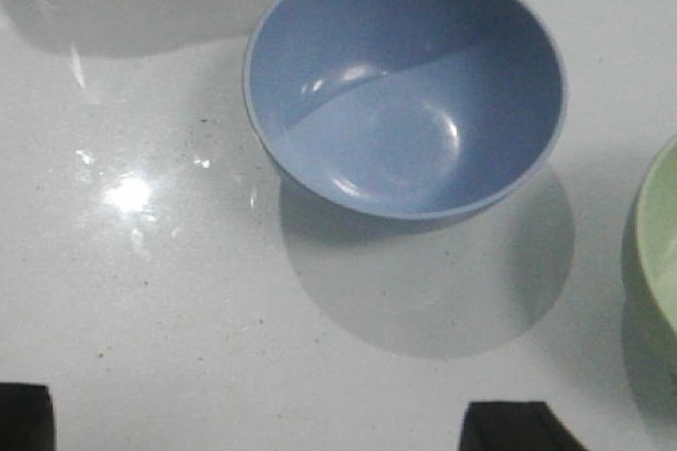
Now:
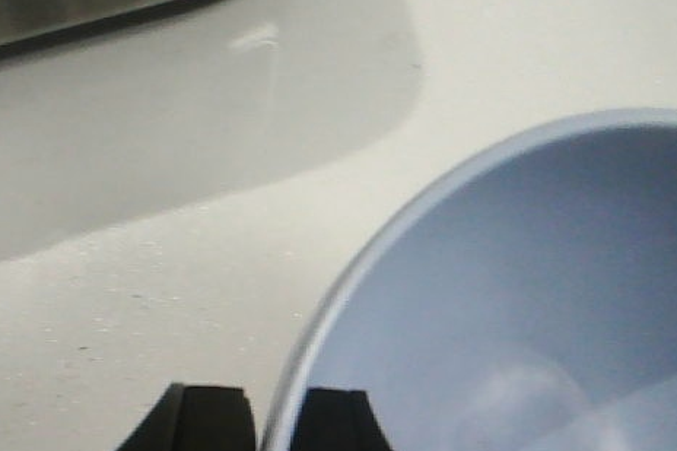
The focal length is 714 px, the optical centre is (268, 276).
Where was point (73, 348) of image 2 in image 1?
[196, 121]
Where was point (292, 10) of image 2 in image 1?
out of view
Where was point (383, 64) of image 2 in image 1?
out of view
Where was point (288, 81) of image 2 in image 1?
out of view
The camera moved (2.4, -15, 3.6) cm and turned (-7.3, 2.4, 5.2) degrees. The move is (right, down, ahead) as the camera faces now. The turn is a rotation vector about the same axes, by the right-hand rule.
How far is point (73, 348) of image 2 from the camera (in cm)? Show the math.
Same point in image 1: (196, 121)
Lens distortion: small
Corrected for the turn = (196, 121) rotated by (7.3, -2.4, -5.2) degrees = (144, 30)
Parallax in y = 30 - 348 = -318 px
Pixels from centre = 30 - 276 = -246 px
Depth = (focal length * move down - pixels from centre * move ahead) / parallax = (714 * (-15) - (-246) * 3.6) / (-318) = (-10710 - (-885.6)) / (-318) = -9824.4 / (-318) = 30.9 cm
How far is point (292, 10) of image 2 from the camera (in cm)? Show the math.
Same point in image 1: out of view, so can't triangulate
Depth by eye: about 35.1 cm
